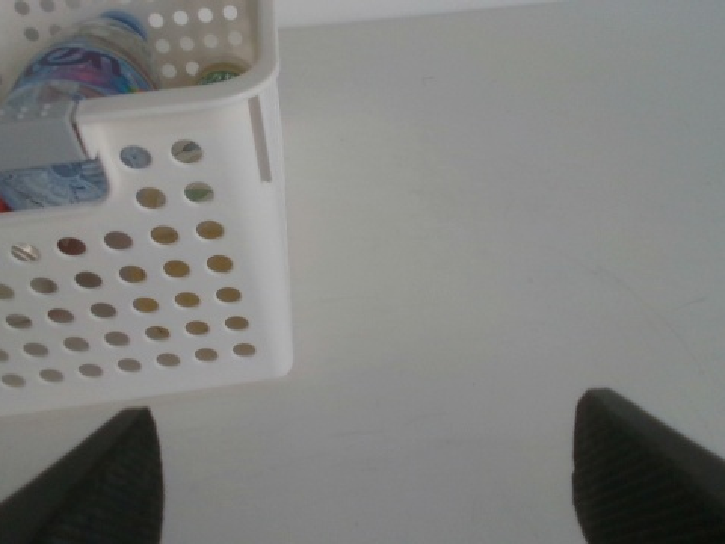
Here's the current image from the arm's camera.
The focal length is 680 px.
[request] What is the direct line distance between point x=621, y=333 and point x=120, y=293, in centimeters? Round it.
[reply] 21 centimeters
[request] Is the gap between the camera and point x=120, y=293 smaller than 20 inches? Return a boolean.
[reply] true
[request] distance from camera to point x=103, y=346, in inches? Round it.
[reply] 11 inches
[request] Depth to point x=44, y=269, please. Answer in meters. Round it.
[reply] 0.23 meters
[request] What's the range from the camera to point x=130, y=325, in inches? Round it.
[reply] 11 inches
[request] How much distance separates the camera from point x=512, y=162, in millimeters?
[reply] 418 millimeters
